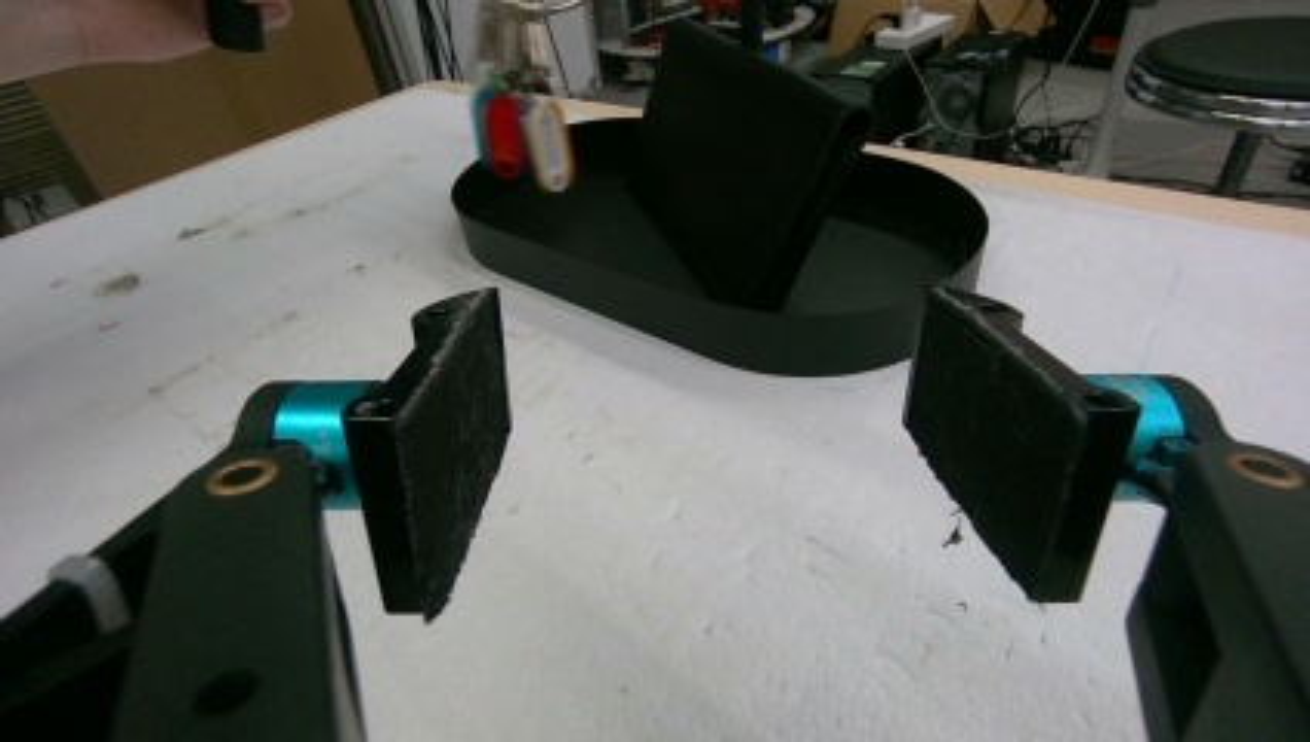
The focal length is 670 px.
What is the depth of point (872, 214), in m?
0.359
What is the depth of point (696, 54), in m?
0.348
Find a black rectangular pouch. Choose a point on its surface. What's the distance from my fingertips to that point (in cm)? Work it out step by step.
Where the fingertips would meet: pixel (707, 409), depth ≈ 11.2 cm
Black rectangular pouch: pixel (749, 134), depth ≈ 30.0 cm
Ahead = object depth − fingertip depth = 30.0 − 11.2 = 18.8 cm
Right of the fingertips ≈ 3.4 cm
Down from the fingertips ≈ -11.2 cm
Straight-line distance = √(ahead² + right² + down²) = √(18.8² + 3.4² + (-11.2)²) = 22.1 cm
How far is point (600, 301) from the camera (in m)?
0.308
